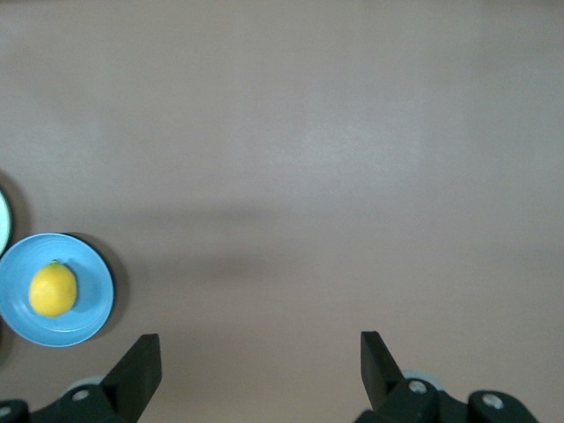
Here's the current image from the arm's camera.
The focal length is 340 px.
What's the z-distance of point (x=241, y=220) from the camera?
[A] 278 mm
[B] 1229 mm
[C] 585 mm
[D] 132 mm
[C] 585 mm
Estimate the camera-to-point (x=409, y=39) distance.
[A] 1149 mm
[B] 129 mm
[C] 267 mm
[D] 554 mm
[D] 554 mm
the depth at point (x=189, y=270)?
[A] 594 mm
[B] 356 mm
[A] 594 mm
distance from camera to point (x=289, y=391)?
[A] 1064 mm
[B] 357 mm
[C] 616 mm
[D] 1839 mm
[C] 616 mm
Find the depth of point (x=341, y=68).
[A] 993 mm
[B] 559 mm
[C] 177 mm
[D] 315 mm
[B] 559 mm
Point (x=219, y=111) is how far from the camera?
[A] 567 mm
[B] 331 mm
[A] 567 mm
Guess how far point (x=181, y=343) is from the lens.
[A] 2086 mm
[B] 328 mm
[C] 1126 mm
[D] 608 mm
[D] 608 mm
